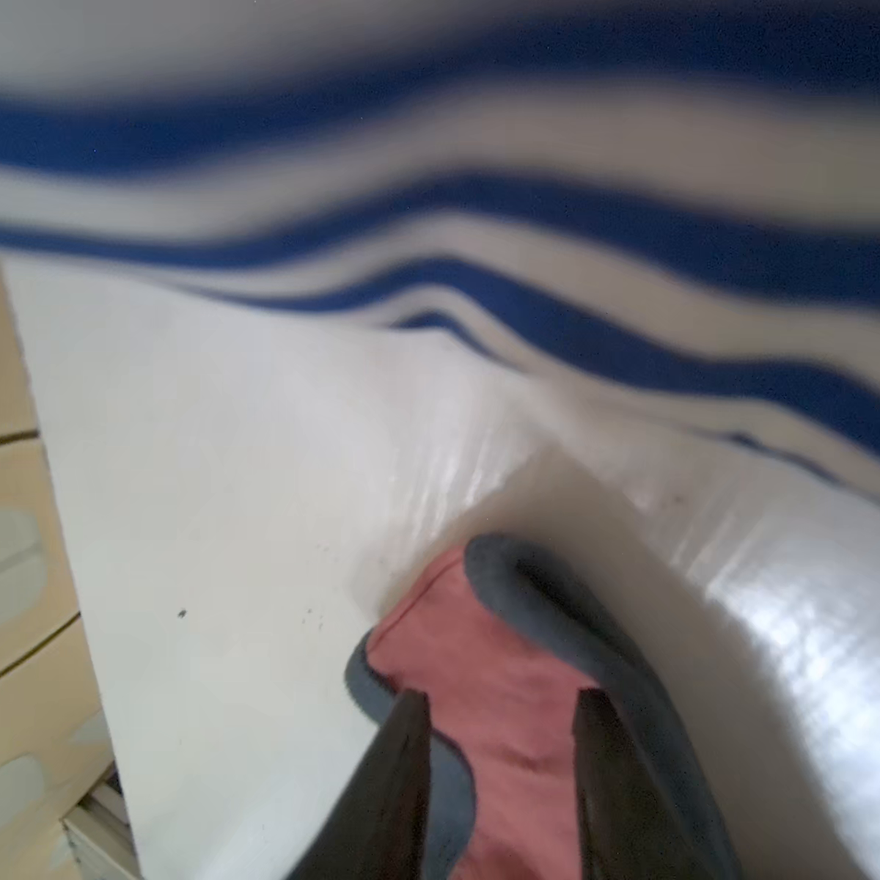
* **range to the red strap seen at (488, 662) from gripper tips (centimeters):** 2.1
